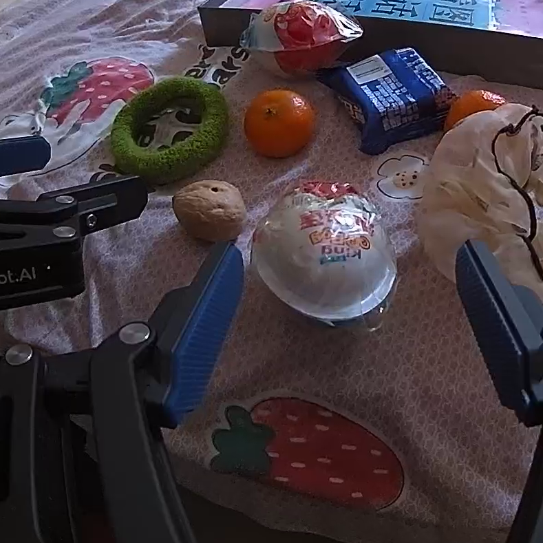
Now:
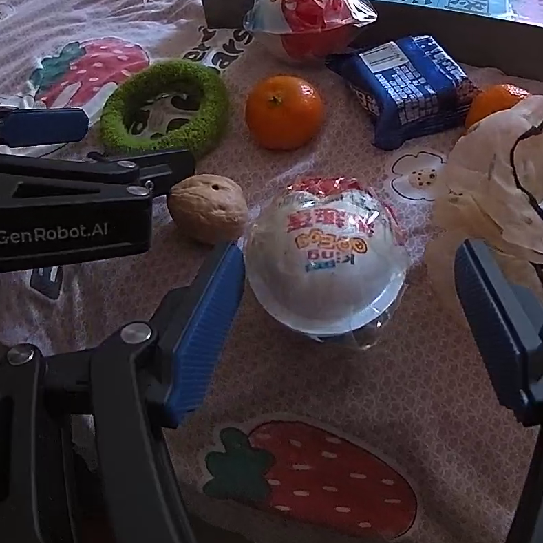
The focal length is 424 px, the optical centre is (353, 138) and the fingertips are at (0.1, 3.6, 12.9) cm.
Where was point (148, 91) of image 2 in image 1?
[154, 107]
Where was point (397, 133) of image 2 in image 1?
[381, 138]
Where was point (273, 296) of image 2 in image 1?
[285, 285]
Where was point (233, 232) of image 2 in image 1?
[231, 229]
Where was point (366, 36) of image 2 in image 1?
[353, 50]
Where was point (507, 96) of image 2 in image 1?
[483, 102]
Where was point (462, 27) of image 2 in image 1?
[445, 38]
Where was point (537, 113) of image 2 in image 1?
[511, 117]
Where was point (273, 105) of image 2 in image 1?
[269, 117]
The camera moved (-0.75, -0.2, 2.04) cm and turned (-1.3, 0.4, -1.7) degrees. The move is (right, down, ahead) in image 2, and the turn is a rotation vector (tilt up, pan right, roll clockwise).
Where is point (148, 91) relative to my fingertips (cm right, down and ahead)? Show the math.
Match in image 1: (154, 107)
Lens distortion: too large to triangulate
Depth ≈ 22.9 cm
Right of the camera ≈ -12.1 cm
Down from the camera ≈ -2.8 cm
Offset = (right, down, depth) − fingertips = (-12.1, -2.8, 22.9) − (0.1, 3.6, 12.9) = (-12.2, -6.4, 10.0) cm
Between the fingers? no
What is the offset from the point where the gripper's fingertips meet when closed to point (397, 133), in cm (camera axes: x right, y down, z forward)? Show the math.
Match in image 1: (381, 138)
Lens distortion: small
Corrected for the turn = (381, 138) rotated by (1.3, -0.4, 1.7) degrees = (378, 129)
Shift in x = 378 − 397 = -19 px
Pixels from centre = 378 − 353 = 25 px
Depth = (focal length × move right − pixels from centre × move ahead) / shift = (424 × (-0.75) − 25 × 2.04) / (-19) = (-318 − 51) / (-19) = -369 / (-19) = 19.4 cm
Right of the camera = (x − centre x) × depth / focal length = (397 − 353) × 19.4 / 424 = 2.0 cm
Down from the camera = (y − centre y) × depth / focal length = (133 − 138) × 19.4 / 424 = -0.2 cm
Offset = (right, down, depth) − fingertips = (2.0, -0.2, 19.4) − (0.1, 3.6, 12.9) = (1.9, -3.8, 6.5) cm
Between the fingers? no
